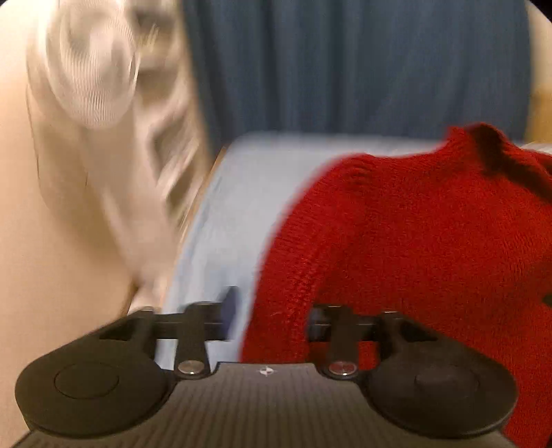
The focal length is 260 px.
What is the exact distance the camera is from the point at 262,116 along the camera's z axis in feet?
3.58

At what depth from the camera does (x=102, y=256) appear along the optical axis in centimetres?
75.8

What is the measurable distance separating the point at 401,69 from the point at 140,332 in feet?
4.15

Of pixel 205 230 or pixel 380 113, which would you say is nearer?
pixel 205 230

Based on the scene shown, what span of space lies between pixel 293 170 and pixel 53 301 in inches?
34.91

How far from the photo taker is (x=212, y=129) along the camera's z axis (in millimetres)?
1140

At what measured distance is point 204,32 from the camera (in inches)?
32.92

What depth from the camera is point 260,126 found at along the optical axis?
1.12 metres

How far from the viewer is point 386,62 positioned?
2.822 ft

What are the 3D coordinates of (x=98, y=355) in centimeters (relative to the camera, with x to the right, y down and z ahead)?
(-5.0, 3.5, 5.6)

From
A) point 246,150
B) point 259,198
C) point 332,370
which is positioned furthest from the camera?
point 246,150

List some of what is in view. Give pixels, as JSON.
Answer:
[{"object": "sweater", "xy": [431, 241]}, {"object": "white standing fan", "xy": [93, 69]}]

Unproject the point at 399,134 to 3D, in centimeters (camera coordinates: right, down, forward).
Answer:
(62.9, -47.8, 105.6)

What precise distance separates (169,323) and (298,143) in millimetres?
1086

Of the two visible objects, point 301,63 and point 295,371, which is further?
point 301,63

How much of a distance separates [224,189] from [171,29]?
0.66 metres

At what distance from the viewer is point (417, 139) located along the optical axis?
104.4cm

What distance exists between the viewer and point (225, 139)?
1175 millimetres
